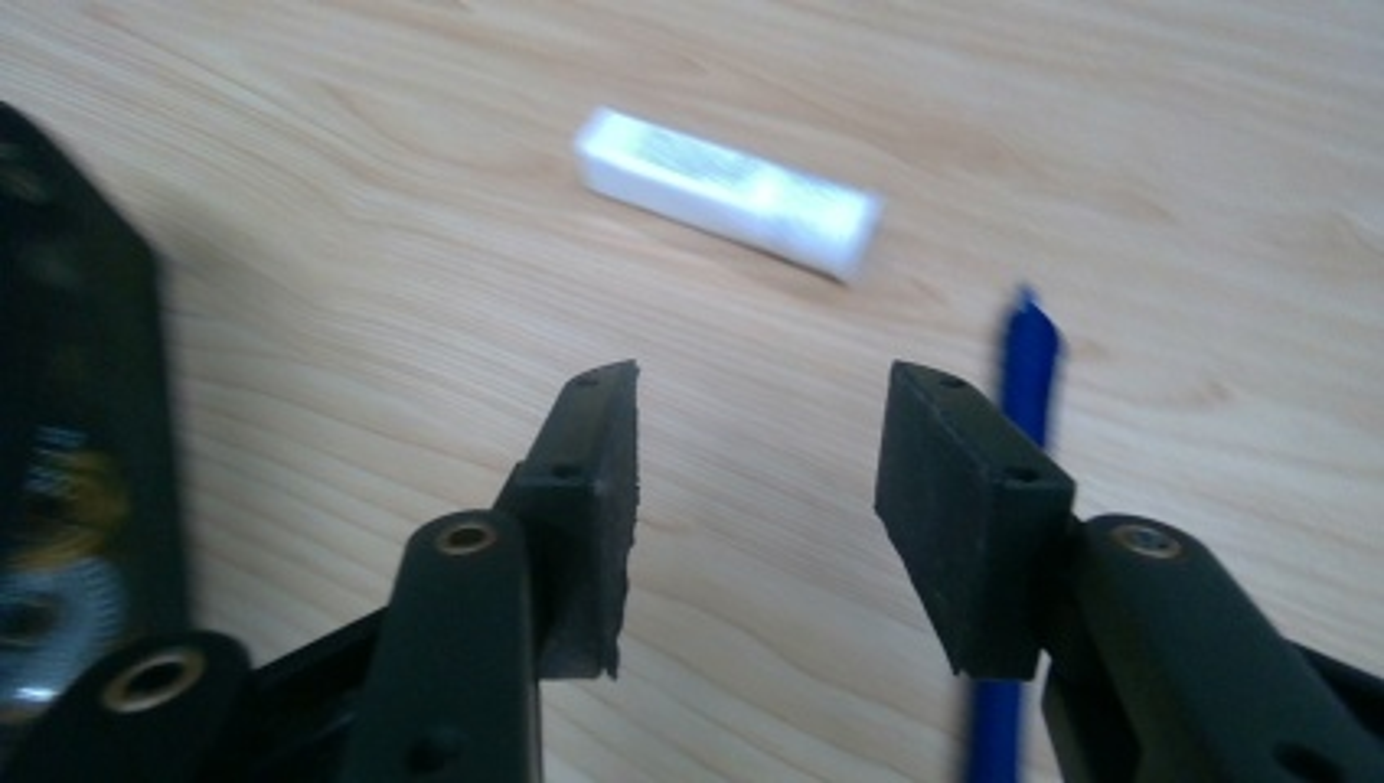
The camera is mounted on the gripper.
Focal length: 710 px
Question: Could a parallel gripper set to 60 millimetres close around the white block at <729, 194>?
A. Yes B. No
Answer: A

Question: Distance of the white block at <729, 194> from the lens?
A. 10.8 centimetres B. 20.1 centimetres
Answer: B

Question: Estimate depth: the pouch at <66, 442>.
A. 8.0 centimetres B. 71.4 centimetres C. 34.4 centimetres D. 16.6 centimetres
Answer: D

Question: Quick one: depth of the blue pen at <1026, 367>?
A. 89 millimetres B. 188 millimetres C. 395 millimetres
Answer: B

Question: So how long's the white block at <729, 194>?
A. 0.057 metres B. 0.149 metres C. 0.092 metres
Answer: C

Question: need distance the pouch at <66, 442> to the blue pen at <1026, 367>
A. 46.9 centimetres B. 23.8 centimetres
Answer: B

